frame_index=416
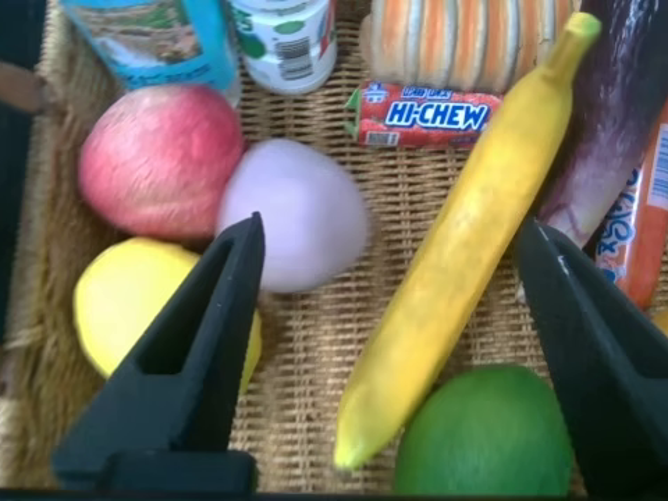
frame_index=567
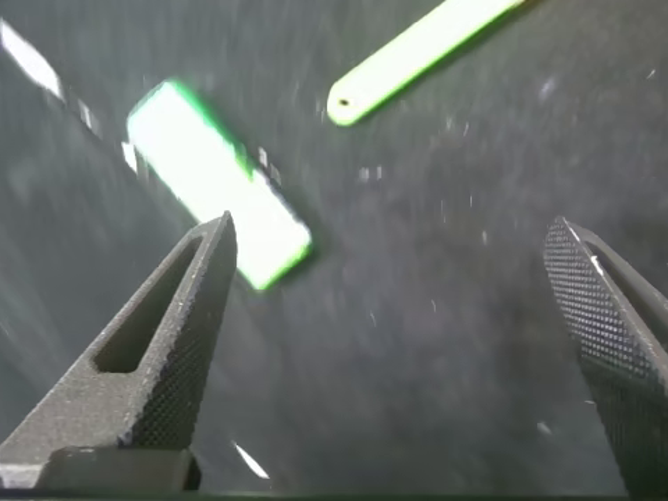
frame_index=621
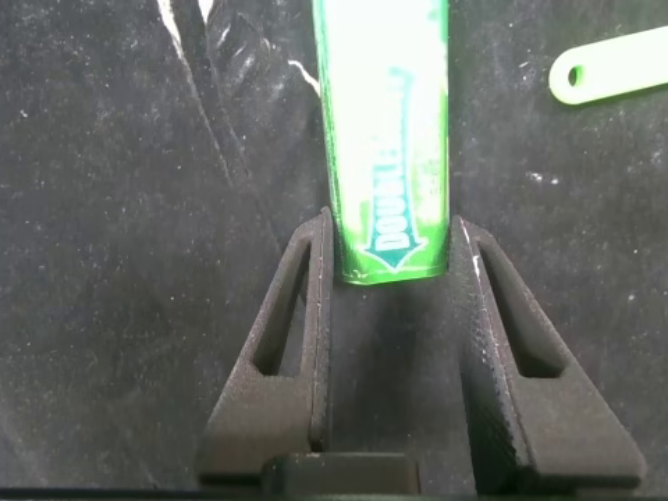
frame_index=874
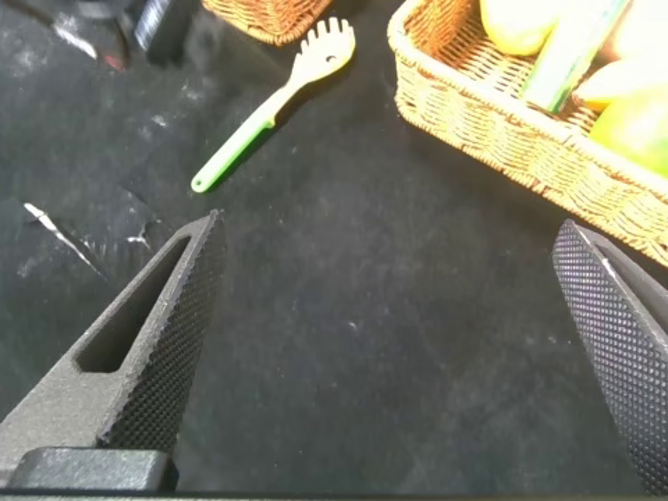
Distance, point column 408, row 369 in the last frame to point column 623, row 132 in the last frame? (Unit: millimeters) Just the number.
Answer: 181
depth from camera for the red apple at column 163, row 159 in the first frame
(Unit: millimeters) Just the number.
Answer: 174
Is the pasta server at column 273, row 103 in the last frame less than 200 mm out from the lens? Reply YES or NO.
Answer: NO.
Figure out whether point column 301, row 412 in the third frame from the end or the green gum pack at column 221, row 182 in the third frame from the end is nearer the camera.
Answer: green gum pack at column 221, row 182 in the third frame from the end
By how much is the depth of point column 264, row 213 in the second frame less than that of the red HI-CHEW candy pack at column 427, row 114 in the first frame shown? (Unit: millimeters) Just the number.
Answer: 51
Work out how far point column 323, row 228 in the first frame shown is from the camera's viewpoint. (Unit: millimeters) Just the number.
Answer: 187
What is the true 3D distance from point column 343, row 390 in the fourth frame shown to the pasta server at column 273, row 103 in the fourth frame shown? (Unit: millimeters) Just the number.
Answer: 220
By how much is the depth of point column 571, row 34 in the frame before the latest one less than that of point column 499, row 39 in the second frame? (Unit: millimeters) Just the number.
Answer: 44
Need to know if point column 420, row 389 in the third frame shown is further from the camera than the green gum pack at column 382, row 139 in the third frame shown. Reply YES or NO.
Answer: YES.
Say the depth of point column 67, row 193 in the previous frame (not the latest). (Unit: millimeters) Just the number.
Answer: 121
